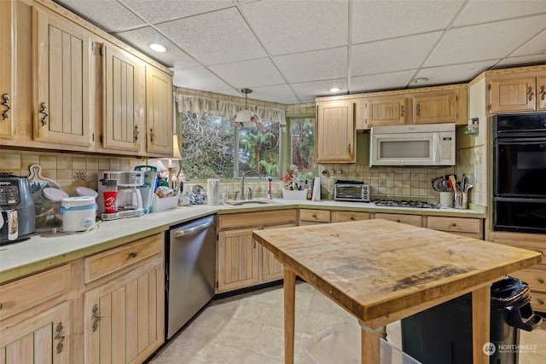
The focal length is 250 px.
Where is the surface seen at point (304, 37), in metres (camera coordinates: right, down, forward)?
(0.23, -1.05, 1.80)

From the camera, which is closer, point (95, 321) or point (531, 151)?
point (95, 321)

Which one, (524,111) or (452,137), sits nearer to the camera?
(524,111)

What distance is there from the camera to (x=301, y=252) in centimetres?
104

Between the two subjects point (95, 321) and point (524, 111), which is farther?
point (524, 111)

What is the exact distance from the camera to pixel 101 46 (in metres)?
1.66

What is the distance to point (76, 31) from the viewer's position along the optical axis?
151 cm

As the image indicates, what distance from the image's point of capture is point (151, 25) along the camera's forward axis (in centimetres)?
166

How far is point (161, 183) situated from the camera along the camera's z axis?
7.80ft

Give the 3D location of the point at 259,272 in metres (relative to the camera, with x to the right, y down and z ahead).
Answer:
(-0.14, 0.96, 2.62)

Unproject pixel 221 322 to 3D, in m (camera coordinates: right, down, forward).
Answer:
(-0.44, 1.20, 2.12)

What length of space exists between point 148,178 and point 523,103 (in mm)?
3368

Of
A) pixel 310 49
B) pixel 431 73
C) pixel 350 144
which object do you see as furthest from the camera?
pixel 350 144

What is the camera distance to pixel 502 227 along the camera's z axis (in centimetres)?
223

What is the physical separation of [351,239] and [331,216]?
1.52 m

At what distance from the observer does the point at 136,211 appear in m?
1.96

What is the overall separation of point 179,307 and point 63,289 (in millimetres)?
964

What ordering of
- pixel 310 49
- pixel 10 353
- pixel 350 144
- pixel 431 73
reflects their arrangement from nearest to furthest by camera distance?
pixel 10 353, pixel 310 49, pixel 431 73, pixel 350 144

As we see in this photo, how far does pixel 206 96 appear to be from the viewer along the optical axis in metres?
3.00

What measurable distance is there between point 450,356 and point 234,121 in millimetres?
2959

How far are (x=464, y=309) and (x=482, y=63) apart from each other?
2.12 m

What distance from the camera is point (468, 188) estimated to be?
8.55ft

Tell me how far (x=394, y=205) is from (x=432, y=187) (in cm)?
67
